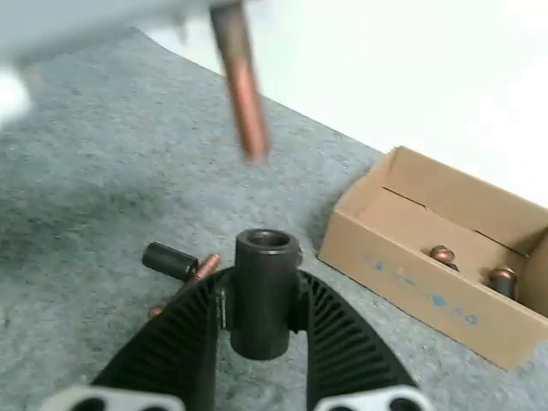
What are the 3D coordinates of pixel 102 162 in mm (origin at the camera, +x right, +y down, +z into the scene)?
(-165, -40, 353)

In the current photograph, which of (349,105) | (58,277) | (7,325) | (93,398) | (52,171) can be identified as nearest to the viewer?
(93,398)

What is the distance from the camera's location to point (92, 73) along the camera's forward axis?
50.2 centimetres

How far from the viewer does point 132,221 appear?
30.1 centimetres

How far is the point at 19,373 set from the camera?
197 mm

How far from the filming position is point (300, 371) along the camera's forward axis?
229mm

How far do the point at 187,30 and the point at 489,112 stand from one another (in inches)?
17.48

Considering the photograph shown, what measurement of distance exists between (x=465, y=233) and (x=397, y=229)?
2.72 inches

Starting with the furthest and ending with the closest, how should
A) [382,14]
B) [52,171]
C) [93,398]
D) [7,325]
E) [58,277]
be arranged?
1. [382,14]
2. [52,171]
3. [58,277]
4. [7,325]
5. [93,398]

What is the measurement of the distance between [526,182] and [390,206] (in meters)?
0.154

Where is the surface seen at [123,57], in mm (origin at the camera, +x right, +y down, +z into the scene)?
(-232, -215, 563)

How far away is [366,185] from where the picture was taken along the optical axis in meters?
0.333

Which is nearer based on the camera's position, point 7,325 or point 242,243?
point 242,243

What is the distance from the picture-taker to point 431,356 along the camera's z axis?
10.02 inches

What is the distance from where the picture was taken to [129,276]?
259mm

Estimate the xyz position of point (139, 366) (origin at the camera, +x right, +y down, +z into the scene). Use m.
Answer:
(-0.030, 0.034, 0.082)

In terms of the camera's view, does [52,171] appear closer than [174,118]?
Yes

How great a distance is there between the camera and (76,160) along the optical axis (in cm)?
34.8

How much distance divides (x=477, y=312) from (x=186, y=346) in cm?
21.1

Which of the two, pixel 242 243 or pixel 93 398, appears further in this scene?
pixel 242 243

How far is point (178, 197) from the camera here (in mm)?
335

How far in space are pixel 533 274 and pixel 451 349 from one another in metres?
0.109

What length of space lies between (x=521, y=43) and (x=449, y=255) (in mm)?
220
